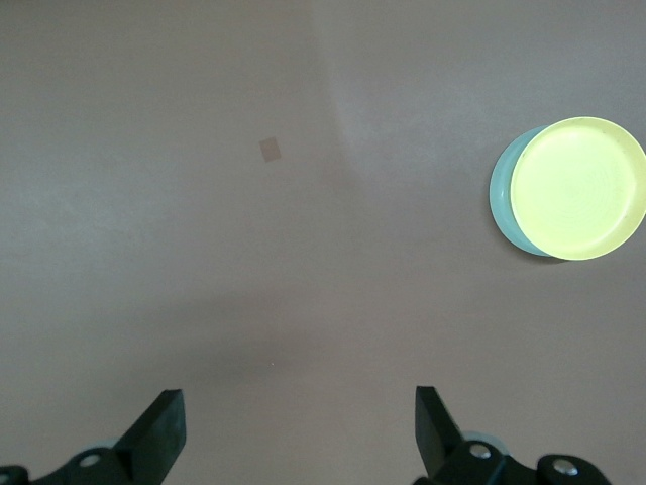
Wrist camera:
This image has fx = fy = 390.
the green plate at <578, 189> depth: 52.0 centimetres
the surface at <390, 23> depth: 51.8 centimetres
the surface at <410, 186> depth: 54.0 centimetres
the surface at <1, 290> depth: 56.2 centimetres
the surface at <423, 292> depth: 55.5 centimetres
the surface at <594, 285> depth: 55.4 centimetres
